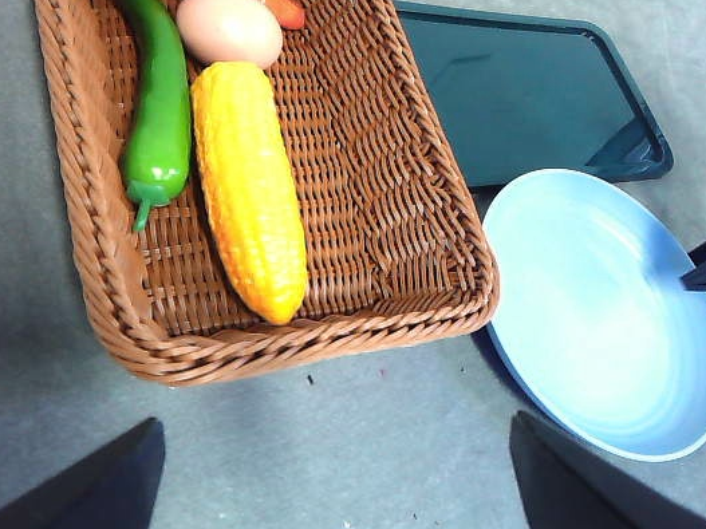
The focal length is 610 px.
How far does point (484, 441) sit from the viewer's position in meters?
0.34

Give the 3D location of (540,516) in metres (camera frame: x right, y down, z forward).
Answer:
(0.033, 0.044, 0.106)

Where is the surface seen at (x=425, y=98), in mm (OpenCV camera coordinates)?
(41, -95, 351)

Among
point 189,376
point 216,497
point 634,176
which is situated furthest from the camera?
point 634,176

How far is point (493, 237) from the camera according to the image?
0.40 metres

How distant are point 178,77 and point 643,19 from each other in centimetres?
54.0

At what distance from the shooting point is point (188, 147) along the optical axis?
298 millimetres

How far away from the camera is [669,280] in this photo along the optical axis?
0.45m

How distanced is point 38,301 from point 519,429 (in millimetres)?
237

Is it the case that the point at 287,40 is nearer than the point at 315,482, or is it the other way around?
the point at 315,482

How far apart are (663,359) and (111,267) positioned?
1.222 ft

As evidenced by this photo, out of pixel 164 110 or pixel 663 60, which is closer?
pixel 164 110

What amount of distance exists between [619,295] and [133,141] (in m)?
0.34

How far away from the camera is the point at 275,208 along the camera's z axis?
285 millimetres

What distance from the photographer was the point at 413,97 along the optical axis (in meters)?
0.35

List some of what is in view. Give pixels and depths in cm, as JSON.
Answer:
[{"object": "corn", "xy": [251, 190], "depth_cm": 28.4}, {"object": "green pepper", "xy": [158, 109], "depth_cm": 29.6}, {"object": "basket", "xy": [437, 231], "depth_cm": 33.1}, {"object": "black tray", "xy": [519, 90], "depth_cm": 49.9}, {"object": "pinkish egg", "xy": [229, 26], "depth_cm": 33.4}]

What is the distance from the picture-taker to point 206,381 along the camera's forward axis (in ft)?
0.74

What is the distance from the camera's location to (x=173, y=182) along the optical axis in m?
0.29
